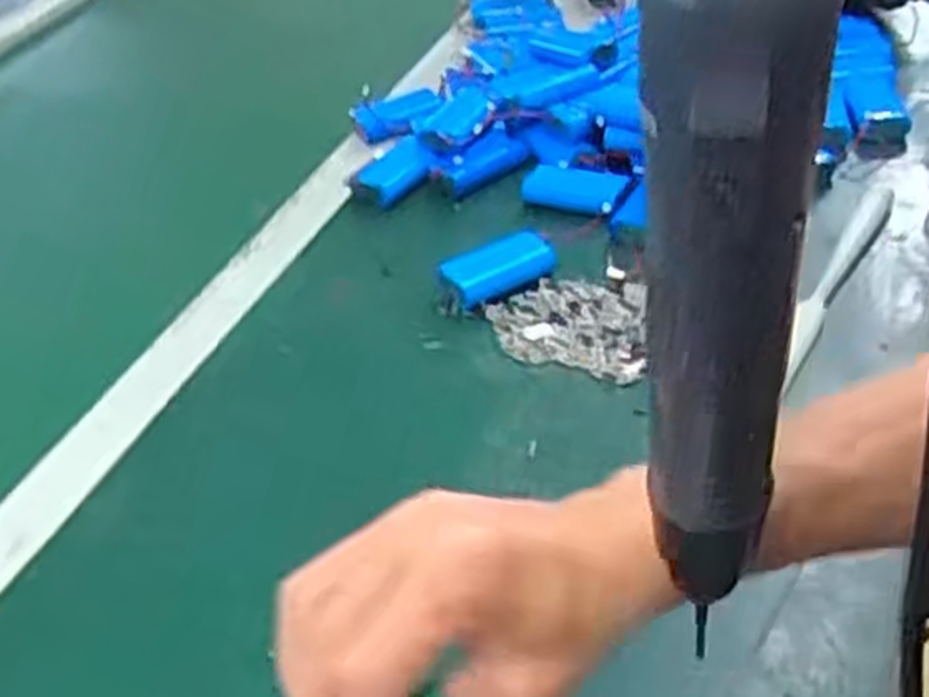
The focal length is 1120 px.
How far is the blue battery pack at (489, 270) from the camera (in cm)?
70.0
